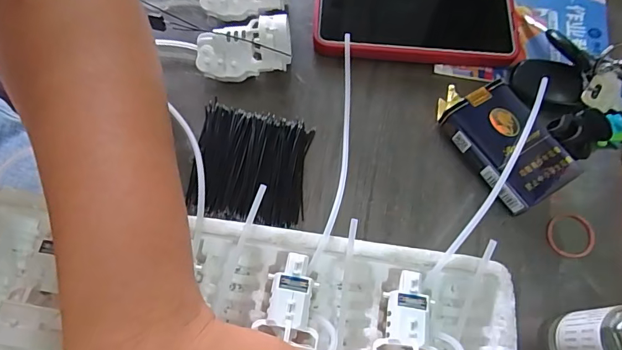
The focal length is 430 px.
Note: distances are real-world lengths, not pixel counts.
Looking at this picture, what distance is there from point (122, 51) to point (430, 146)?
0.212m

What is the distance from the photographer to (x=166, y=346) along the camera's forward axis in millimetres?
166

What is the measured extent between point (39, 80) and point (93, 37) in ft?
0.104

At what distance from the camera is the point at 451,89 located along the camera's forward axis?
12.01 inches

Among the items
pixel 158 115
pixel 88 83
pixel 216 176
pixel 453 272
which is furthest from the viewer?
pixel 216 176

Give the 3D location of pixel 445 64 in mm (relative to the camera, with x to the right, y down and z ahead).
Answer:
(106, -87, 336)

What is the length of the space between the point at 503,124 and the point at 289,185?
15.3cm

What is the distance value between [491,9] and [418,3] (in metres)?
0.061

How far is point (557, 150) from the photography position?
29.1 centimetres

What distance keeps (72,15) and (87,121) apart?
0.176ft

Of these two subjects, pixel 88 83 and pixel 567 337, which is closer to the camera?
pixel 88 83

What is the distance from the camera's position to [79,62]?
197mm

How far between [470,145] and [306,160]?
0.375 ft

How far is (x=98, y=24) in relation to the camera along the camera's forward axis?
0.205 m

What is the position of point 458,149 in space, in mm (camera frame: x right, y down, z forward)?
(106, -18, 306)

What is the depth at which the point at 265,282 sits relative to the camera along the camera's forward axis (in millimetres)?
243

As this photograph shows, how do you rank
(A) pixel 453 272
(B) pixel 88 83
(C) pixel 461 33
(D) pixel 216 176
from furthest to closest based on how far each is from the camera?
(C) pixel 461 33
(D) pixel 216 176
(A) pixel 453 272
(B) pixel 88 83

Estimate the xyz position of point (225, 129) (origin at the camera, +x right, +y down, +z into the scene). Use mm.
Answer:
(-62, -33, 309)

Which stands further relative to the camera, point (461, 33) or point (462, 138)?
point (461, 33)

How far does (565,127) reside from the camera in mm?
294

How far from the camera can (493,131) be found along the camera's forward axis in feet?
0.973

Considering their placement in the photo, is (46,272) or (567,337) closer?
(46,272)

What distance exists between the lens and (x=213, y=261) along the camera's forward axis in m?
0.247
